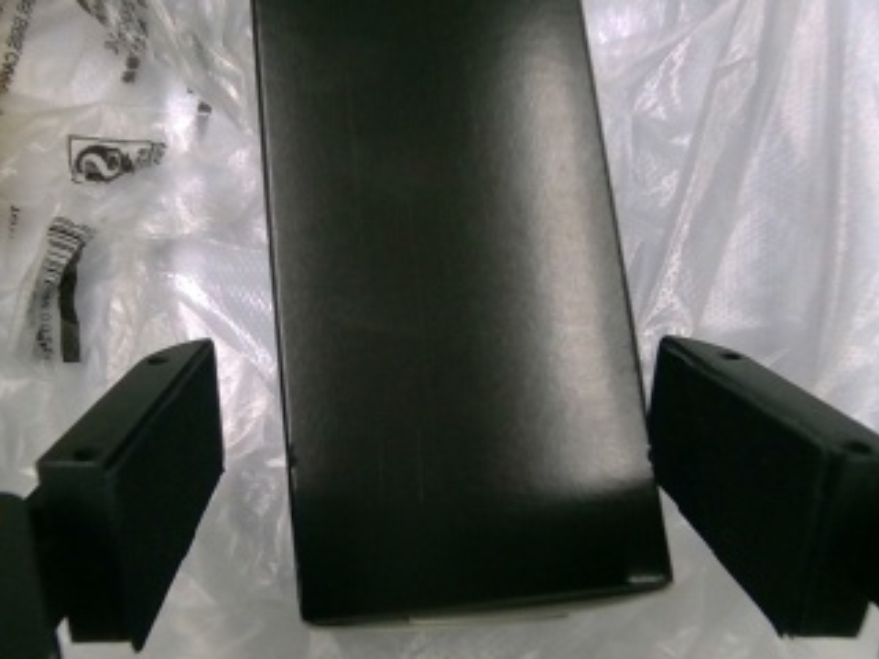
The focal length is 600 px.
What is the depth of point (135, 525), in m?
0.065
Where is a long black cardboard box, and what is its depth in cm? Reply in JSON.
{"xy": [446, 300], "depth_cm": 7.9}
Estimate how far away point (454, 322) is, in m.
0.079
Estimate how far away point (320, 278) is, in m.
0.080
